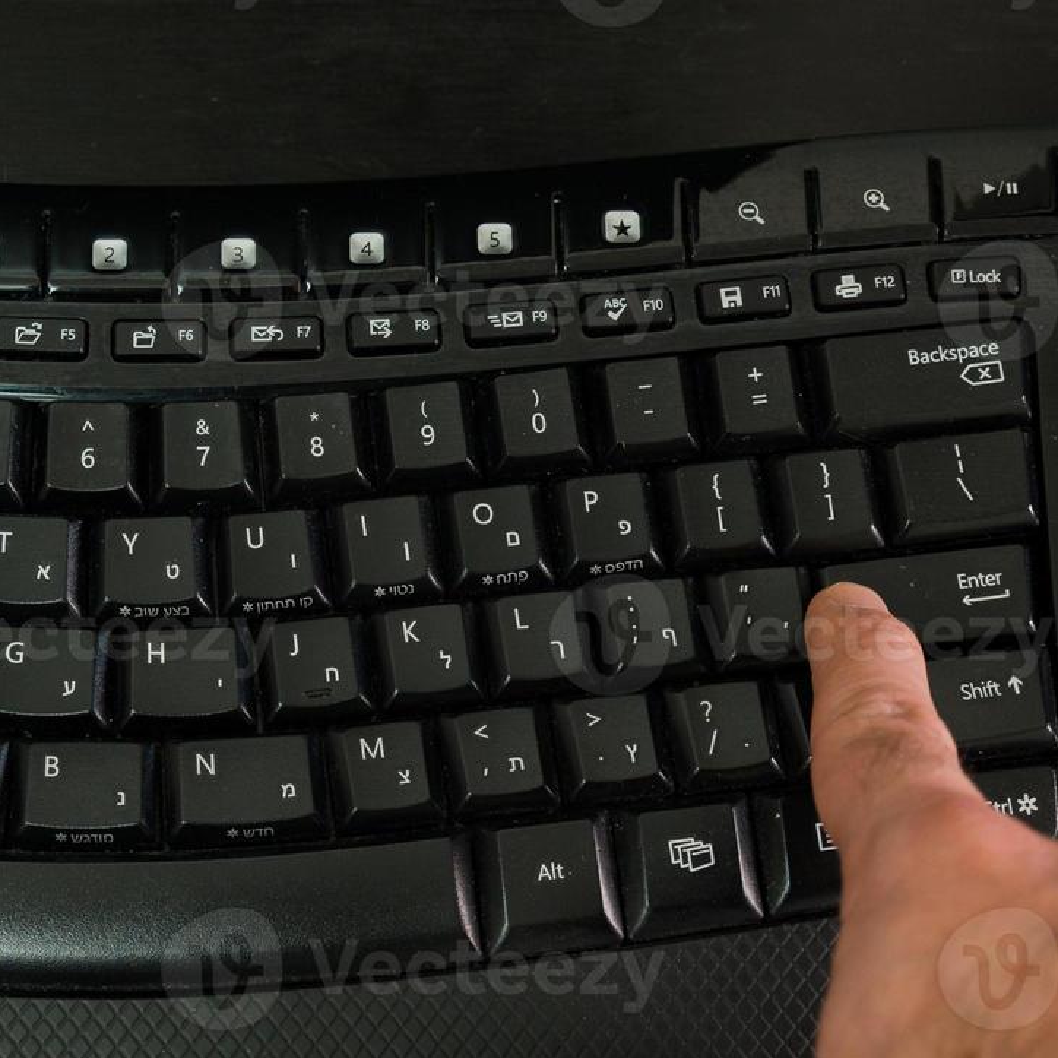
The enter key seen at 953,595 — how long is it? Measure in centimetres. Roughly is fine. 4 centimetres.
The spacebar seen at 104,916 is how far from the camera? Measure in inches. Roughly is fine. 15 inches.
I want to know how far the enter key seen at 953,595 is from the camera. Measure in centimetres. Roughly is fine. 38 centimetres.
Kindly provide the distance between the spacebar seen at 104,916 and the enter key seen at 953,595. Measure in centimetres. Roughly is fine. 15 centimetres.
